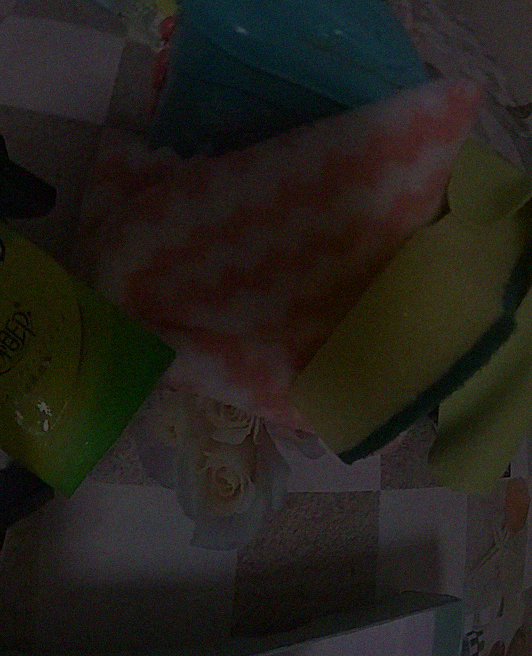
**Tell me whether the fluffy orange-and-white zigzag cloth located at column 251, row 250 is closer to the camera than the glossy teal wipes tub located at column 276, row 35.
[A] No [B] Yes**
A

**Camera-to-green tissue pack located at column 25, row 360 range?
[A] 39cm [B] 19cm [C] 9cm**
C

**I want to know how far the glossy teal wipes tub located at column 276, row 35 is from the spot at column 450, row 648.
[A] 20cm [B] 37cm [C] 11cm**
A

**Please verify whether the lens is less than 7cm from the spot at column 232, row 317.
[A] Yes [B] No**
B

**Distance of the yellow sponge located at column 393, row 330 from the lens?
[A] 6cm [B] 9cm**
B

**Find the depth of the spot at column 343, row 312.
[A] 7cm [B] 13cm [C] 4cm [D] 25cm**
B

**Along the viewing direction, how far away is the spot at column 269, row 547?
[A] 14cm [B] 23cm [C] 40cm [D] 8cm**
A

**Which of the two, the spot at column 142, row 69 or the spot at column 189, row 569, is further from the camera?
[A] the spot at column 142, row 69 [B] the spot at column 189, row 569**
A

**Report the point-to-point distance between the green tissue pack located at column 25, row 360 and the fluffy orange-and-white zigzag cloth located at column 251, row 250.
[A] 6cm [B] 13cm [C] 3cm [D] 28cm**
A

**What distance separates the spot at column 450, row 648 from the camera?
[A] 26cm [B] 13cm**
B

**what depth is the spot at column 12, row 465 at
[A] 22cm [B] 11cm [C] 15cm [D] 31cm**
B

